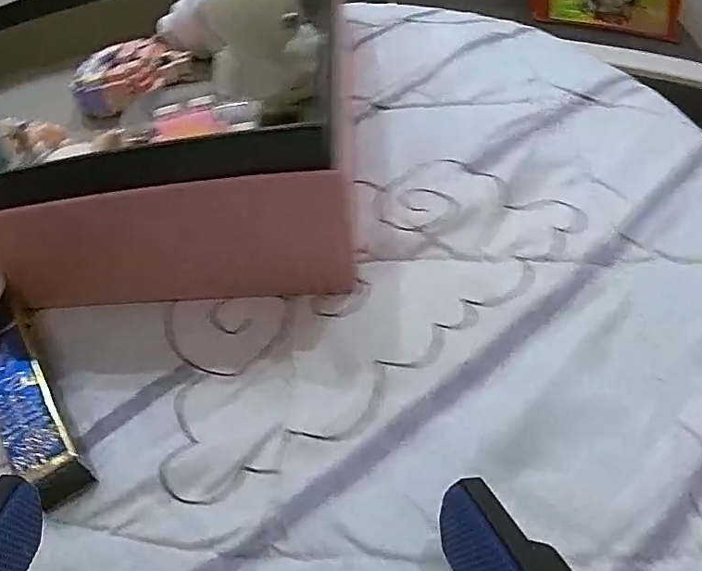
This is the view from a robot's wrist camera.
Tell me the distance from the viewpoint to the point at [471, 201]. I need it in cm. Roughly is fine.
Approximately 20 cm.
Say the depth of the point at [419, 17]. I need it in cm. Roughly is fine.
Its depth is about 31 cm.
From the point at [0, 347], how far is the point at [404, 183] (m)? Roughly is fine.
It comes to 0.15 m.
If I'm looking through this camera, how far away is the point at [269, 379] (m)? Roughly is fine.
Around 0.15 m.
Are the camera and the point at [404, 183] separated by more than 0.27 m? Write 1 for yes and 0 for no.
0
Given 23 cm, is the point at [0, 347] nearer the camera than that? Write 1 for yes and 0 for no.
1
